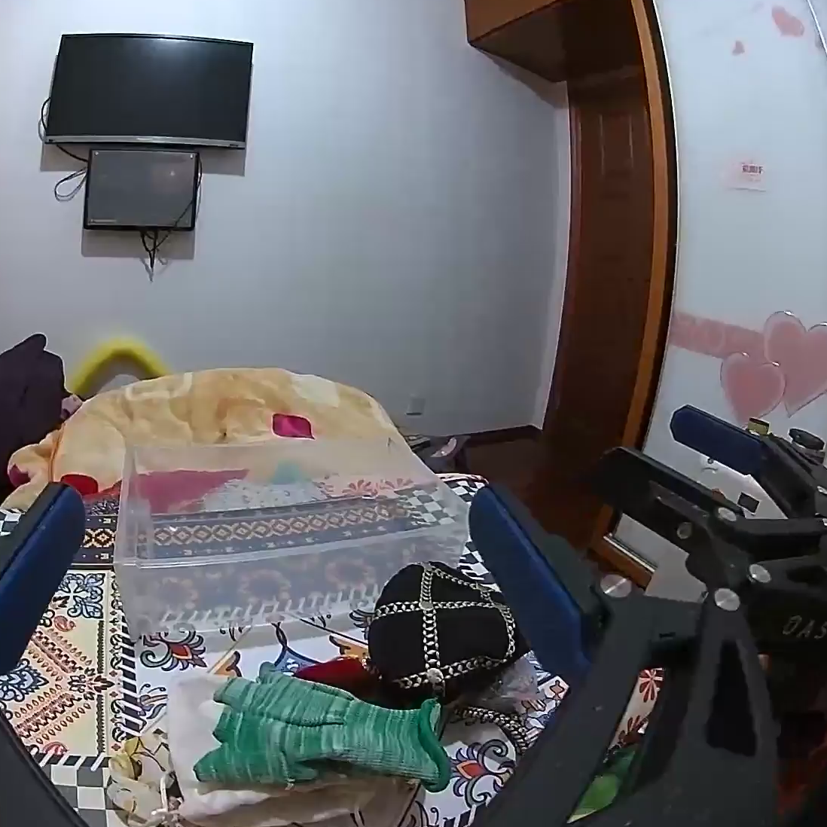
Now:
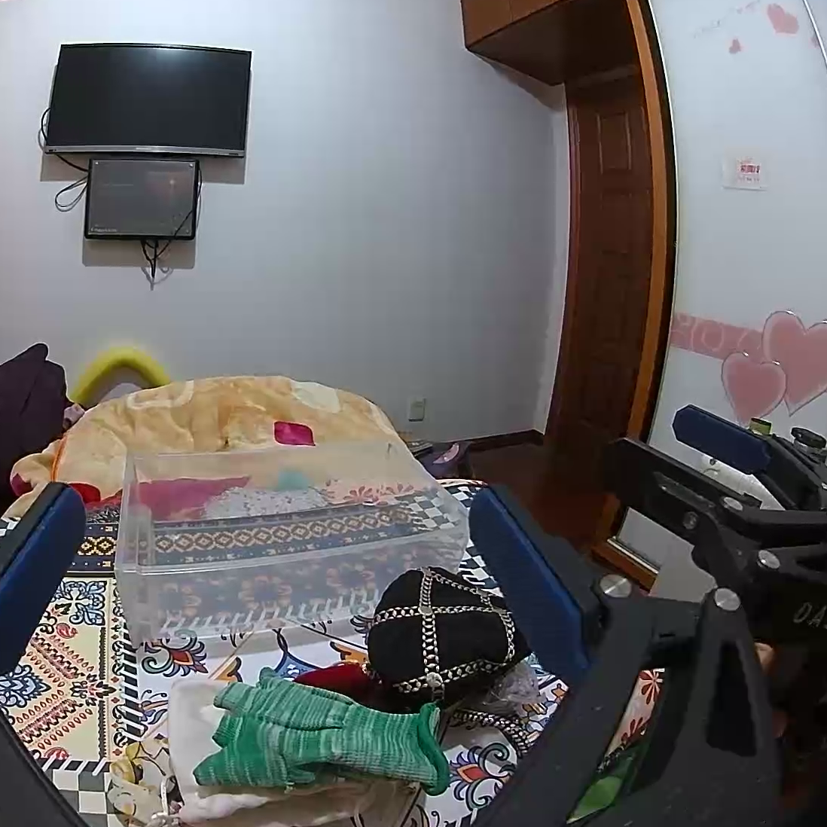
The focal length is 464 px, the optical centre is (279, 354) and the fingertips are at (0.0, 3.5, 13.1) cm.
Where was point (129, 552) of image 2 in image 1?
[127, 545]
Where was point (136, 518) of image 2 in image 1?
[135, 511]
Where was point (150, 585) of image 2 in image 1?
[149, 578]
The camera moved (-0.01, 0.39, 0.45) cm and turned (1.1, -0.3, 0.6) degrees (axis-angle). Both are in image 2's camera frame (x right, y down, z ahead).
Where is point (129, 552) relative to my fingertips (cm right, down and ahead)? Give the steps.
Same point in image 1: (127, 545)
Lens distortion: too large to triangulate
Estimated depth ≈ 27.2 cm
Right of the camera ≈ -9.8 cm
Down from the camera ≈ 12.9 cm
From the fingertips = (right, down, depth) - fingertips = (-9.8, 12.9, 27.2) - (0.0, 3.5, 13.1) = (-9.8, 9.4, 14.1) cm
Between the fingers? no
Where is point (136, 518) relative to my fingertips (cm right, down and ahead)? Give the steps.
Same point in image 1: (135, 511)
Lens distortion: too large to triangulate
Estimated depth ≈ 33.7 cm
Right of the camera ≈ -11.2 cm
Down from the camera ≈ 12.9 cm
From the fingertips = (right, down, depth) - fingertips = (-11.2, 12.9, 33.7) - (0.0, 3.5, 13.1) = (-11.2, 9.4, 20.6) cm
Between the fingers? no
